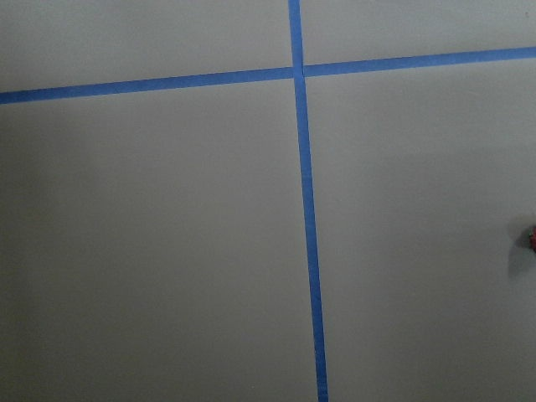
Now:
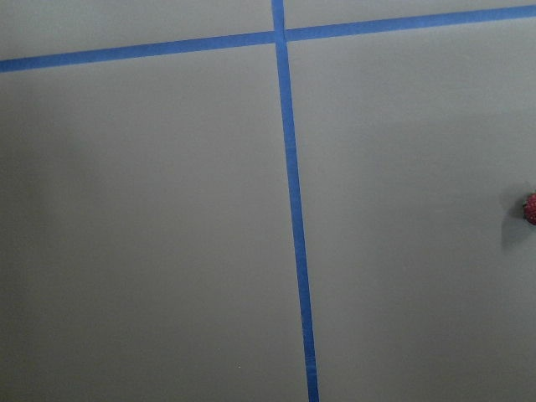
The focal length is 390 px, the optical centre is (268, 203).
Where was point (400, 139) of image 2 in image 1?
[412, 170]
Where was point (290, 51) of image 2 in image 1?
[307, 86]
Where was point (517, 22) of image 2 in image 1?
[524, 61]
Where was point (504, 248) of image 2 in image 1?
[511, 276]
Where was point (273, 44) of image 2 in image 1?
[291, 79]
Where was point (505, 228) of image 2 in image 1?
[512, 257]
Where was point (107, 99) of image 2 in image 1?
[133, 128]
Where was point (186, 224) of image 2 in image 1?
[204, 248]
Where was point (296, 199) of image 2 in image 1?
[311, 226]
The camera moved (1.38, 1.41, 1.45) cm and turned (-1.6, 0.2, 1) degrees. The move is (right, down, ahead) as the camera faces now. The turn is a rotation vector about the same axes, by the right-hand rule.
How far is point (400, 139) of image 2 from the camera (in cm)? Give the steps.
Same point in image 1: (412, 170)
Lens distortion: small
With the camera's turn undone = (412, 170) rotated by (1.6, -0.2, -1) degrees = (410, 157)
Shift in y = 157 − 139 = 18 px
Pixels from centre = 157 − 203 = -46 px
Depth = (focal length × move down − pixels from centre × move ahead) ÷ shift = (390 × 1.41 − (-46) × 1.45) ÷ 18 = (549.9 − (-66.7)) ÷ 18 = 616.6 ÷ 18 = 34.3 cm
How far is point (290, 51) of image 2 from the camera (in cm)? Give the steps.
Same point in image 1: (307, 86)
Lens distortion: small
With the camera's turn undone = (307, 86) rotated by (1.6, -0.2, -1) degrees = (304, 73)
Shift in y = 73 − 51 = 22 px
Pixels from centre = 73 − 203 = -130 px
Depth = (focal length × move down − pixels from centre × move ahead) ÷ shift = (390 × 1.41 − (-130) × 1.45) ÷ 22 = (549.9 − (-188.5)) ÷ 22 = 738.4 ÷ 22 = 33.6 cm
